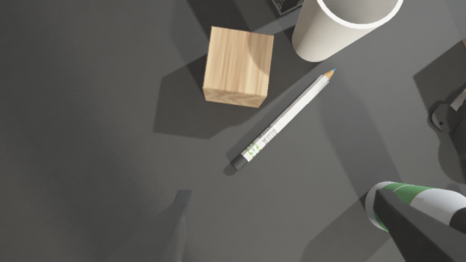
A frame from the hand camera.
Relative to the TCP, is the key off to the right?
A: No B: Yes
B
How far forward, along the gripper's axis, is the pencil from the tips of the jaws?
A: 155mm B: 76mm
A
To center the gripper's aim on the block located at x=237, y=67, which vertical direction in the camera picture?
A: down B: up
B
What left-right and up-down translation of the end effector aligns it with the cup, leaving depth alone?
A: 49mm left and 65mm up B: 49mm left and 65mm down C: 49mm right and 65mm down D: 49mm right and 65mm up
D
Determine whether pixel x=1, y=87 is within 500mm of the end-effector fingertips.
A: No B: Yes
B
